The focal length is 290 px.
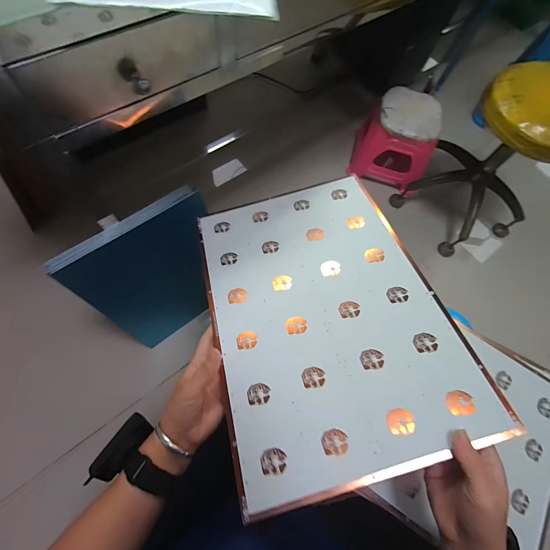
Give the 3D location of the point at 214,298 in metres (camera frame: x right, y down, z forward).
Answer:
(-0.087, 0.034, 0.417)

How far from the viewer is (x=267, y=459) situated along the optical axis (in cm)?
30.7

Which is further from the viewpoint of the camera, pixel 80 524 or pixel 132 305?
pixel 132 305

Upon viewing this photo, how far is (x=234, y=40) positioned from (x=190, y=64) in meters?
0.07

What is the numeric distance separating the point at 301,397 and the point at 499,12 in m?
2.13

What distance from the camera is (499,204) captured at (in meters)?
1.03

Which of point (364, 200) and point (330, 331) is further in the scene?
point (364, 200)

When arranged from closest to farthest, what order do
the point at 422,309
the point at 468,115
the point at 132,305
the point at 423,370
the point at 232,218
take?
the point at 423,370 → the point at 422,309 → the point at 232,218 → the point at 132,305 → the point at 468,115

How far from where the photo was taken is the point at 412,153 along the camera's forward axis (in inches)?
38.51

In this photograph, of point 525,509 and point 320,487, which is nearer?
point 320,487

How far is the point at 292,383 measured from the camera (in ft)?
1.13

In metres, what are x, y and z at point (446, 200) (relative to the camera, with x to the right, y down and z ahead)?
(0.625, -0.273, 1.057)

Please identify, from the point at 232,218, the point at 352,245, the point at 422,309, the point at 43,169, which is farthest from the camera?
the point at 43,169

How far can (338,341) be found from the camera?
365 millimetres

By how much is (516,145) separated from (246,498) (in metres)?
0.95

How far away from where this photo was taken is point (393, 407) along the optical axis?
1.046 feet

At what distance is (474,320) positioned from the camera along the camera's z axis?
1258mm

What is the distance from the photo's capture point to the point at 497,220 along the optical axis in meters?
1.11

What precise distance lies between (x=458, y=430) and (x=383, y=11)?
77.6cm

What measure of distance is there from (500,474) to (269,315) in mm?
289

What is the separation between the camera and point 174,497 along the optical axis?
32.9 cm

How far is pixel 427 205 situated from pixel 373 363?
0.93 m

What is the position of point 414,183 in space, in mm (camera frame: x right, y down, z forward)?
(509, -335, 1058)
